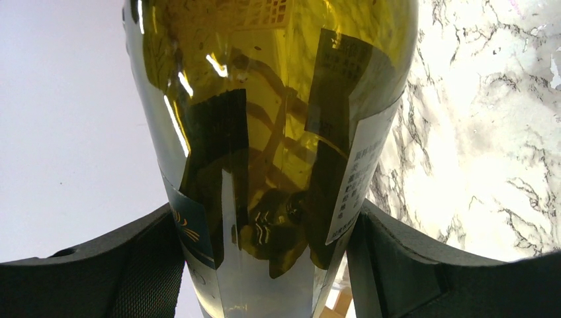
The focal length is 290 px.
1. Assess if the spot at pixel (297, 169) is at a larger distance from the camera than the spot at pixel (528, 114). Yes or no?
No
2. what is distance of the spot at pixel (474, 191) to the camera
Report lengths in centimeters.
Approximately 24.9 centimeters.
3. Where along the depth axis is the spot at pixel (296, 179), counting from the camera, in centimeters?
Its depth is about 7.0 centimeters.
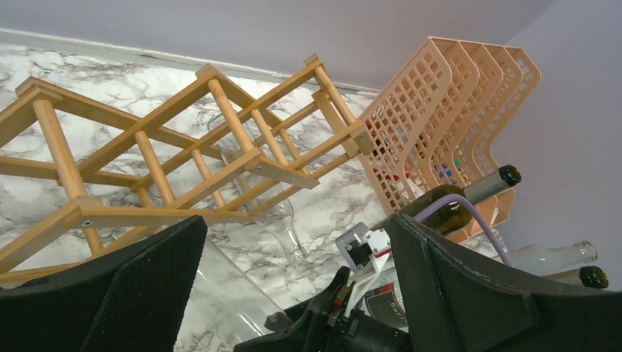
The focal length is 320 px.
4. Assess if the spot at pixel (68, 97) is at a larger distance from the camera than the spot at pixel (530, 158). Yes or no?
No
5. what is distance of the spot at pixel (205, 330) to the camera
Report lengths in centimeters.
Approximately 43.8 centimeters.
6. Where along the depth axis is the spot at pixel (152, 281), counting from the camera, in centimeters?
Its depth is about 9.8 centimeters.
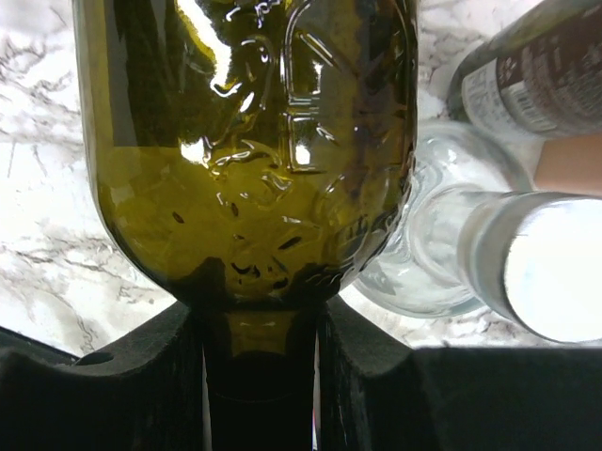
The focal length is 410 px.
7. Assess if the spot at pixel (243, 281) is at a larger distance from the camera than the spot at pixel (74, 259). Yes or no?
No
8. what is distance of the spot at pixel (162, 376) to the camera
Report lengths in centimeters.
Approximately 7.1 centimeters.
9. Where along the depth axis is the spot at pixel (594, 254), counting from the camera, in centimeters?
Its depth is about 8.7 centimeters.
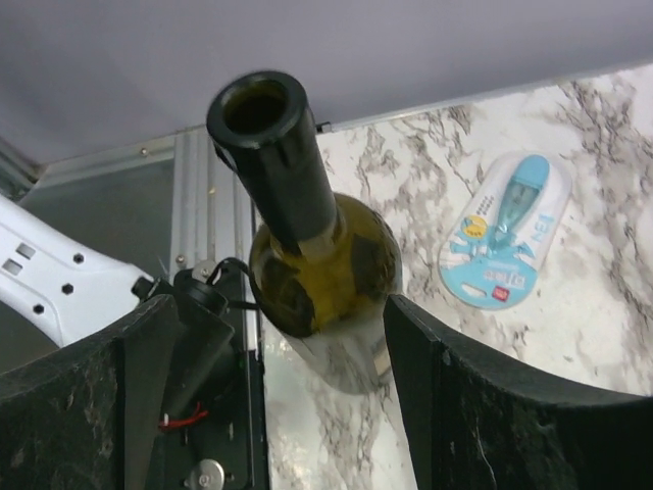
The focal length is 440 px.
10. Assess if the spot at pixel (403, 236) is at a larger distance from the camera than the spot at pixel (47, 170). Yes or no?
No
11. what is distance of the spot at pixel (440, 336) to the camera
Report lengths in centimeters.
Approximately 10.4 centimeters.
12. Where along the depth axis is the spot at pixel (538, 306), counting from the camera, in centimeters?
Its depth is about 37.4 centimeters.
